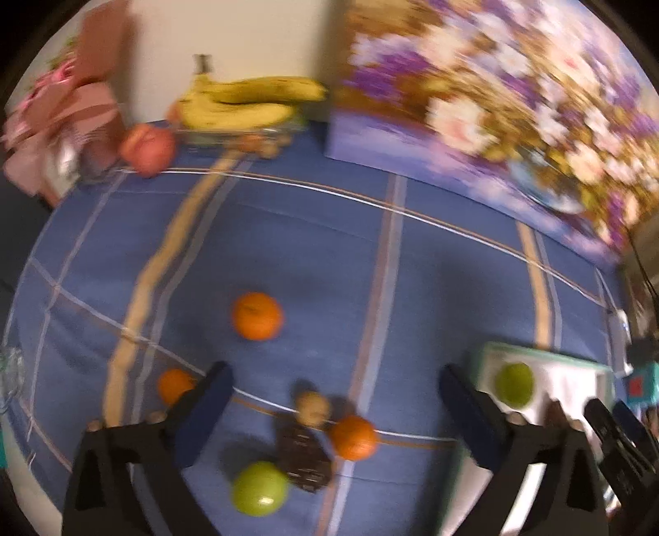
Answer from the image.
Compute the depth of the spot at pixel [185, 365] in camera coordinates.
0.190 m.

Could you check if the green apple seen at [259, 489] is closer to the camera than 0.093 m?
No.

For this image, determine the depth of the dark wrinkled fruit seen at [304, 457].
0.151 m.

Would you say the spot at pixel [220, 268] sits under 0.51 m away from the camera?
Yes.

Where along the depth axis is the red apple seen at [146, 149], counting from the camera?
0.240 m.

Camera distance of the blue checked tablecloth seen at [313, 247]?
0.243 m.

